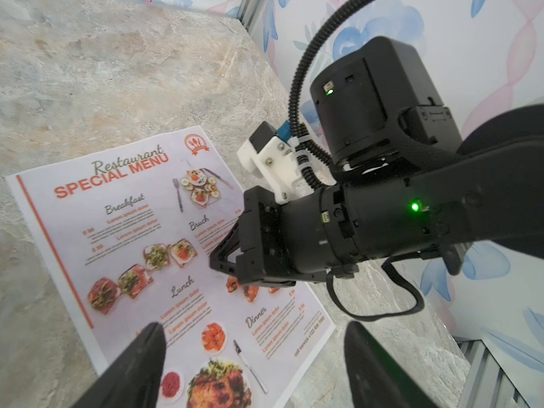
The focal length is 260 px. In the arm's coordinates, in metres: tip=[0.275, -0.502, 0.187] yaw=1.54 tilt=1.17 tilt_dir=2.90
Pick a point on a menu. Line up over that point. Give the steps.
Menu: at (131, 211)
Where the gripper would land: (161, 368)
Offset right in the image ≈ -0.058 m
Offset up in the image ≈ 0.125 m
Image right, in the arm's axes = (cos(yaw), sin(yaw)) = (cos(1.54), sin(1.54)) = (0.031, 1.000)
Image up, in the arm's axes = (-sin(yaw), cos(yaw)) = (-1.000, 0.031)
Move = offset right · image right + offset up · image up = -0.058 · (0.031, 1.000) + 0.125 · (-1.000, 0.031) = (-0.127, -0.054) m
Goal = tip + move = (0.275, -0.502) + (-0.127, -0.054) = (0.148, -0.556) m
Distance to move = √((-0.127)² + (-0.054)²) = 0.138 m
Already lined up (within 0.02 m)? 0.138 ≥ 0.02, so no
